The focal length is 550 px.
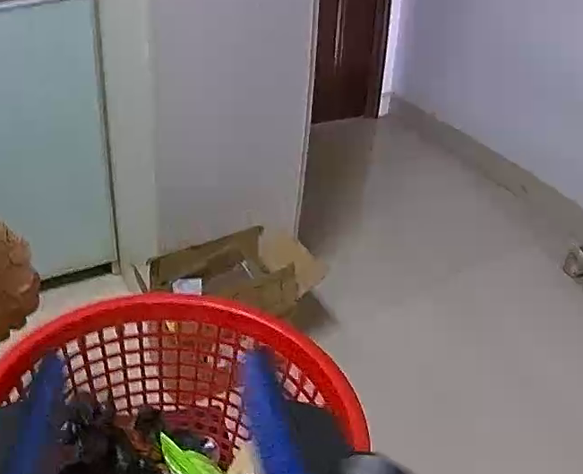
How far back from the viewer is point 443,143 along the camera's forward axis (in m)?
2.173

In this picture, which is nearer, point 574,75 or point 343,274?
point 343,274

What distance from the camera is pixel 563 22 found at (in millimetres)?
1555

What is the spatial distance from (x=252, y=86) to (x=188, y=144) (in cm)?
15.1

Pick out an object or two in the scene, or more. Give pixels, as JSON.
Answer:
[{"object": "red basket", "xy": [72, 350]}]

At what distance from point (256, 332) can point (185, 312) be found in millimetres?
46

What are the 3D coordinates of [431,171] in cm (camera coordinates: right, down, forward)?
(52.0, -23.3, 197.8)

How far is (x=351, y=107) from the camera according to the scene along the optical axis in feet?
7.546

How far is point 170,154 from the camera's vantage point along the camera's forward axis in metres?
0.920

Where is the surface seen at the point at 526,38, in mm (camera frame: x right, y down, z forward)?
(845, -657, 1705)

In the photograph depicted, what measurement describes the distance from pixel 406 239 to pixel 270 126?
29.39 inches

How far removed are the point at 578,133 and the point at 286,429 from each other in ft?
6.146

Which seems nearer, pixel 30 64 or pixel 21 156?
pixel 30 64

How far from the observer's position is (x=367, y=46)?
217.6 cm

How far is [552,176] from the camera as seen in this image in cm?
178.4

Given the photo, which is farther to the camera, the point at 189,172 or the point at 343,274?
the point at 343,274

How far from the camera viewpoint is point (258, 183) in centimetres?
106.5

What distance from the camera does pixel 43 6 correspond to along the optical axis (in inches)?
35.00
